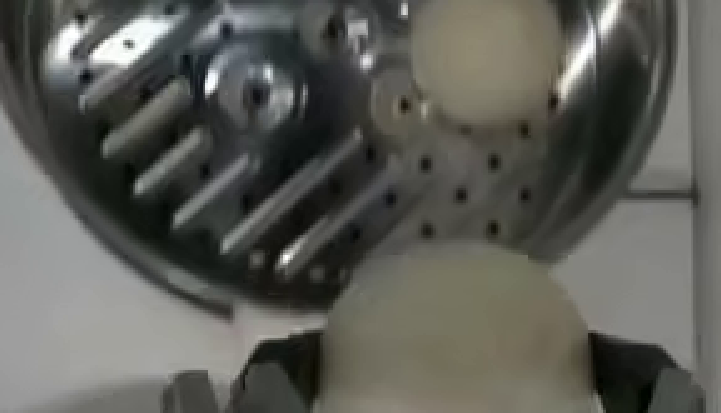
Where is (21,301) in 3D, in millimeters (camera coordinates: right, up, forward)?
(-195, -54, 497)

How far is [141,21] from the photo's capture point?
390 mm

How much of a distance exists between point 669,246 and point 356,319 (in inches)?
15.53

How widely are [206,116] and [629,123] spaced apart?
7.53 inches

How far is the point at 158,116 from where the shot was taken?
1.259 feet

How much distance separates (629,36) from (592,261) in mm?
225

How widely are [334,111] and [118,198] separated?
0.106 m

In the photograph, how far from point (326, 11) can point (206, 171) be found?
99 mm

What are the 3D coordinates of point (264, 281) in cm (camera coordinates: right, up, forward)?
(-4.1, -3.2, 36.2)

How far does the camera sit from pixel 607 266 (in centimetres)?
55.6

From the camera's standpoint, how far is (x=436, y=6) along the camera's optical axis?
39.1 centimetres

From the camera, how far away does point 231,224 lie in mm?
380

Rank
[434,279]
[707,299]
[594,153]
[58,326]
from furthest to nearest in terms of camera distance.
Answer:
[707,299]
[58,326]
[594,153]
[434,279]

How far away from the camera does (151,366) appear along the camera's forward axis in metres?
0.500

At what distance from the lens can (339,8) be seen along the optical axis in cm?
40.8

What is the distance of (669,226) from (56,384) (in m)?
0.406

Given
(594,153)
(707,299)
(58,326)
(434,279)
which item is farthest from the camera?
(707,299)

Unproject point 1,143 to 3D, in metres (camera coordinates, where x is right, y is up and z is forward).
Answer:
(-0.216, 0.038, 0.515)

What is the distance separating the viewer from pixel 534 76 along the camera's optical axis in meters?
0.388

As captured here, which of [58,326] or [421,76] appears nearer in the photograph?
[421,76]

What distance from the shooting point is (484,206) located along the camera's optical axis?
39.8 centimetres

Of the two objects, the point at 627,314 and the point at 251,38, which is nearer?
the point at 251,38

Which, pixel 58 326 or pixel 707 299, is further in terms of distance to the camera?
pixel 707 299
